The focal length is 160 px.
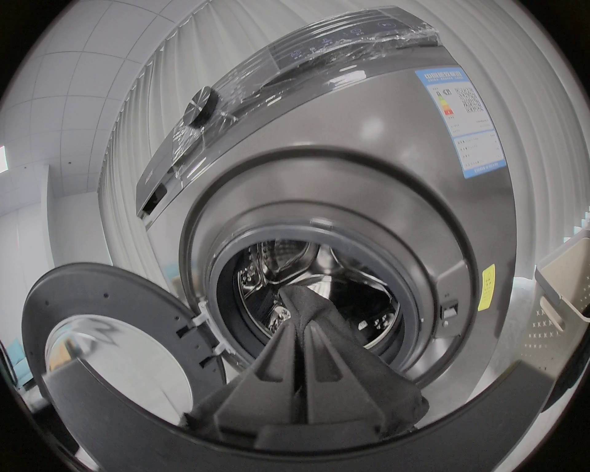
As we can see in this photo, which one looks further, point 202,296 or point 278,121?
point 202,296

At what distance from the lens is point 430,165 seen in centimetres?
10.3

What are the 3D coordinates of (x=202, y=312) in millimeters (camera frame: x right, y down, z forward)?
(-187, 154, 273)

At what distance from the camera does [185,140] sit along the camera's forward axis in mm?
174

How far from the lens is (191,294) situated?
273mm

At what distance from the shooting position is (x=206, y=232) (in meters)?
0.216

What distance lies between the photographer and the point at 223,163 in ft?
0.550

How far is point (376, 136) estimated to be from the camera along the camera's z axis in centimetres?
11.3

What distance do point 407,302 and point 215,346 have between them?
1.137 feet

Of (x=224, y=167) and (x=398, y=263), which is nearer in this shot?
(x=398, y=263)

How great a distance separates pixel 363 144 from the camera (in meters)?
0.119

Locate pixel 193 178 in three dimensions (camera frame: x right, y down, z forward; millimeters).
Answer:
(-140, -77, 189)

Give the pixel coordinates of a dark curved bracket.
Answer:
[123,418]

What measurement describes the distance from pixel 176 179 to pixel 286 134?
0.182m

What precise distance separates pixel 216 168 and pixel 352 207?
0.161m

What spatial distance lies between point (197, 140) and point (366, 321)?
53.1cm

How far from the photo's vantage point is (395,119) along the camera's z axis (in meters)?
0.104

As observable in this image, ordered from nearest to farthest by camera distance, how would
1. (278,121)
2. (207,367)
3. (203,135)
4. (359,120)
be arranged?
(359,120) < (278,121) < (203,135) < (207,367)
